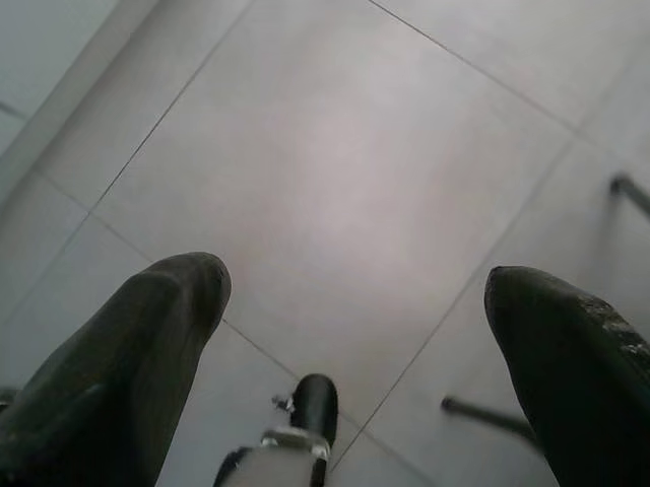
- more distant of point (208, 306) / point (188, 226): point (188, 226)
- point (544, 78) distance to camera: 61.5 cm
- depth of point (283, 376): 62.1 cm
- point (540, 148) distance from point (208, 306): 64.1 cm
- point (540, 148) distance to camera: 60.9 cm
